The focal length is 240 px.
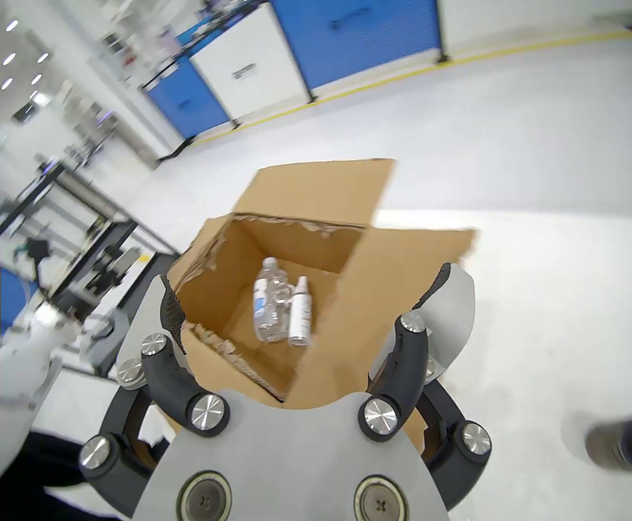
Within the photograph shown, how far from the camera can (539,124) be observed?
1201 millimetres

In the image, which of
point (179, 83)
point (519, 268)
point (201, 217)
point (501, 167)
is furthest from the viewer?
point (179, 83)

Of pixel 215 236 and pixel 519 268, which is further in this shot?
pixel 215 236

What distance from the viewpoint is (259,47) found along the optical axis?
2548mm

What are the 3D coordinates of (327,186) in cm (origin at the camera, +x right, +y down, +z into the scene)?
(4.3, -10.9, 37.9)

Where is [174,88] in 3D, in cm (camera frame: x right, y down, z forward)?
(-180.8, -242.4, 334.9)

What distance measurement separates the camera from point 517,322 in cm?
30.6

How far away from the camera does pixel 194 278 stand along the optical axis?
1.462ft

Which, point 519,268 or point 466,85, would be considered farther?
point 466,85

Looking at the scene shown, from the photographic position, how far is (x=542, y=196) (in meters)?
0.985

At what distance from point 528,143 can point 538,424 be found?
5.142 feet

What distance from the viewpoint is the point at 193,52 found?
9.344ft

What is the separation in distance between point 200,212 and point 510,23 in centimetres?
317.0

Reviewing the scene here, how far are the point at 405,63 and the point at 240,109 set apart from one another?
220.5 centimetres

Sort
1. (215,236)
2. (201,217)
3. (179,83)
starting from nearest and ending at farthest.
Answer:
(215,236), (201,217), (179,83)

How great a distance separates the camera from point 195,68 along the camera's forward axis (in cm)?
300.3

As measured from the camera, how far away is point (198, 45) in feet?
9.003

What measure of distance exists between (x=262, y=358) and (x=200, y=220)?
2143mm

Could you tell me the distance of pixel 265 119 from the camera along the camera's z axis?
3.189 m

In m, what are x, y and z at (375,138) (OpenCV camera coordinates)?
(0.590, -0.905, 1.808)

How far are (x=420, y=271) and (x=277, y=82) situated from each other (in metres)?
3.353

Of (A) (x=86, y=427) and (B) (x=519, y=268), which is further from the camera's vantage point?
(A) (x=86, y=427)

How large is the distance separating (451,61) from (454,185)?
1.662 meters
